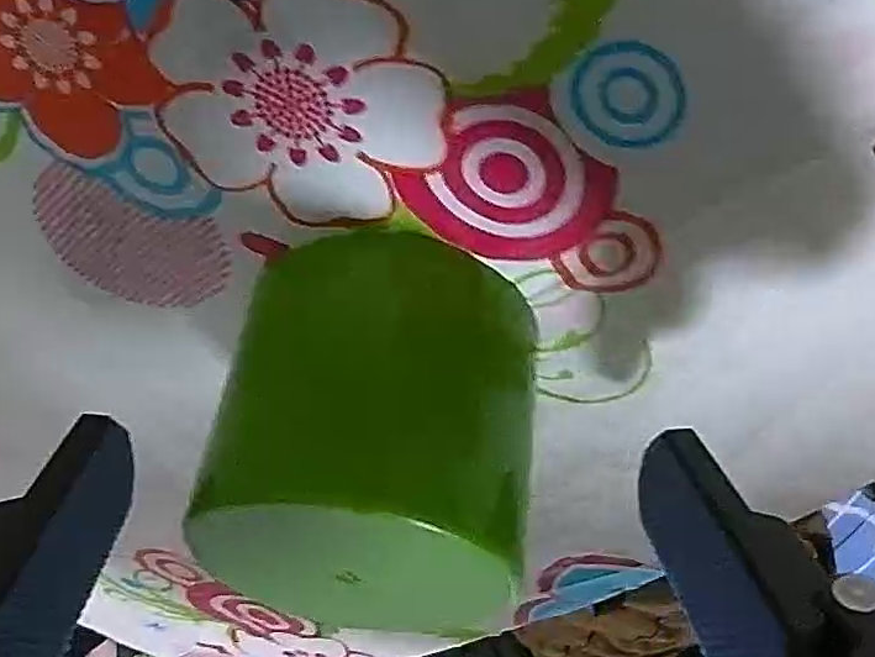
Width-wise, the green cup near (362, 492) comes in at 4.5 cm.
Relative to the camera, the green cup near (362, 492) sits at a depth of 8.7 cm.
